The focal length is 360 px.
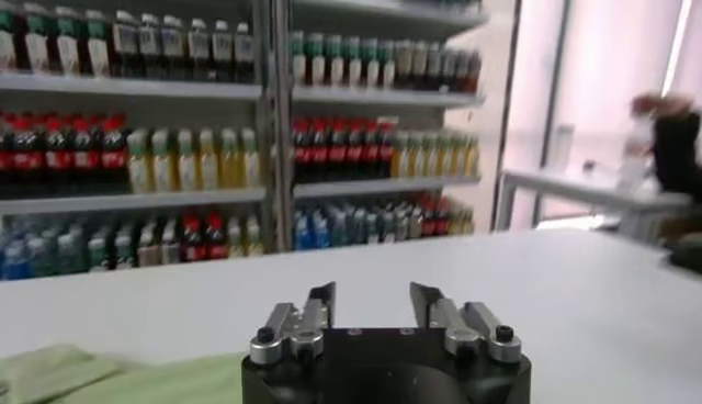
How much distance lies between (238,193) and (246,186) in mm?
52

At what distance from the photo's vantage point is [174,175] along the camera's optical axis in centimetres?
112.4

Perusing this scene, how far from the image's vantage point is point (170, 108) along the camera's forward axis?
1.215 m

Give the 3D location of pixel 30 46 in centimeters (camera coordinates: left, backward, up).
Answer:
(86.9, -95.8, 42.5)

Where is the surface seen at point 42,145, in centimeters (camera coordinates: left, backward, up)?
(86.4, -98.7, 16.6)

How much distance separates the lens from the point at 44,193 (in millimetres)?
999

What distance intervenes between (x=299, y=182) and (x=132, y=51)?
619 millimetres

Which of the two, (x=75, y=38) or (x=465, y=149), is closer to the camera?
(x=75, y=38)

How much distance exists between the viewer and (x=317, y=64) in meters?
1.202

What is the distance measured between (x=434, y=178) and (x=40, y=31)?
51.02 inches

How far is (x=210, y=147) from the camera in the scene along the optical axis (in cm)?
113.3

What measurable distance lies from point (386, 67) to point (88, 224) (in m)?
1.123

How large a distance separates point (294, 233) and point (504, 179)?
32.07 inches

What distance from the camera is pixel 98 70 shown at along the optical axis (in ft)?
3.355

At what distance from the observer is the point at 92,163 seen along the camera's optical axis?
1.039 metres

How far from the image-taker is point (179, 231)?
1.209 m

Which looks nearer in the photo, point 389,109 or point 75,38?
point 75,38

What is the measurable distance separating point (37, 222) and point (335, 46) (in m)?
1.088

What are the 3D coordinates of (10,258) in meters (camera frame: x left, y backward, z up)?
(0.957, -0.994, -0.147)

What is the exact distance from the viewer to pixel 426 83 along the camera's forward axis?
1351mm
